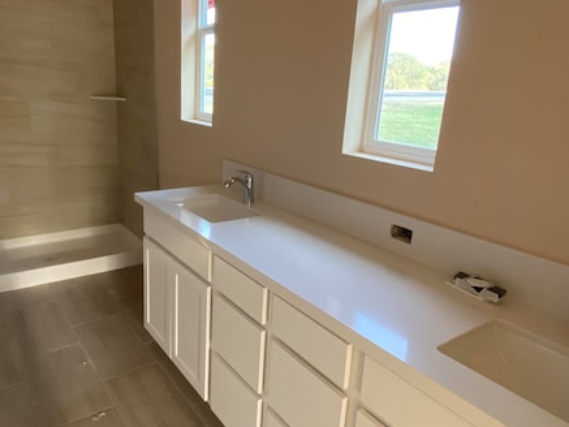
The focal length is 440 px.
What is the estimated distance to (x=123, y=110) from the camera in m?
3.68

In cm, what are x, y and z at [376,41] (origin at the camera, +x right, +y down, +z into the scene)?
(36, -68, 176)

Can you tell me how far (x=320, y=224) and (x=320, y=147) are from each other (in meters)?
0.34

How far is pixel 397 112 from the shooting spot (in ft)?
5.81

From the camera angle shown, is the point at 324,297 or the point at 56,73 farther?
the point at 56,73

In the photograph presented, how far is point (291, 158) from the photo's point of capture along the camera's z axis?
211 centimetres

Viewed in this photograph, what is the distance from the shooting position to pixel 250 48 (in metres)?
2.23

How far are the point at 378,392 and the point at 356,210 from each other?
32.3 inches

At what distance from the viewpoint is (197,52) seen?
2.82 metres

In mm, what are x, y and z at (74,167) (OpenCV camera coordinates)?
(-1840, -406, 3719)

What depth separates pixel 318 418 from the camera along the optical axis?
1.33 meters

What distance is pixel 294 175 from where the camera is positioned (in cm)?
211

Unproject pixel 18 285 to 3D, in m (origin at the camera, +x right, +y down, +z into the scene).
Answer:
(-1.88, 0.51, 3.00)

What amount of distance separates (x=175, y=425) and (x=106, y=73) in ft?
9.61

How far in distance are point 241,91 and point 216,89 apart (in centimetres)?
25

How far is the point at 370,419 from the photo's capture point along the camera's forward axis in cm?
118

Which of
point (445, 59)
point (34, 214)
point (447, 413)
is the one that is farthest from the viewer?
point (34, 214)

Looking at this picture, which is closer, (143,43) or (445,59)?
(445,59)

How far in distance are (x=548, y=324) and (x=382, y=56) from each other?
1.09m

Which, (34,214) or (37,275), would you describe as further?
(34,214)

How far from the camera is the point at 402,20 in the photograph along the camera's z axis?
5.51 feet

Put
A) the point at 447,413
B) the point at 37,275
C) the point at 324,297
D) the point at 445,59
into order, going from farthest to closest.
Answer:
the point at 37,275
the point at 445,59
the point at 324,297
the point at 447,413

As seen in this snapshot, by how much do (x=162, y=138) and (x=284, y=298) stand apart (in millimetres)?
2139
